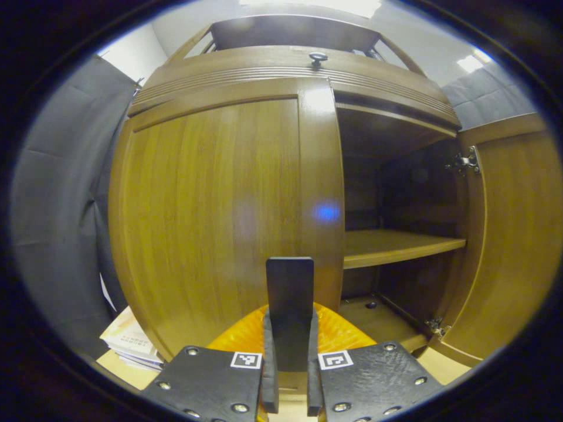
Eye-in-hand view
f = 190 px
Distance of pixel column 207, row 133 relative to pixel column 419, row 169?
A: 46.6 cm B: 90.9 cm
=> A
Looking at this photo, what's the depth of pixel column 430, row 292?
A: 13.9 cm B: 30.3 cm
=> B
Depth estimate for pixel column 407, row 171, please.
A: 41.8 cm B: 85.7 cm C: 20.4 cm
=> A
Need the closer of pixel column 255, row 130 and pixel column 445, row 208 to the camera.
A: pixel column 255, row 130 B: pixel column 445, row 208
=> A
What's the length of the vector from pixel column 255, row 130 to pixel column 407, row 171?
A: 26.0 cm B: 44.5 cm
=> B
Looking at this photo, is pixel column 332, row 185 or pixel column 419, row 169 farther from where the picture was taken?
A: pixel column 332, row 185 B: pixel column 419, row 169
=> B
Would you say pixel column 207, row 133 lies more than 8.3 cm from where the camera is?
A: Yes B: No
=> A
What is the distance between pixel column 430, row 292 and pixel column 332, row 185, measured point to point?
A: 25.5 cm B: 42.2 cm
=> B
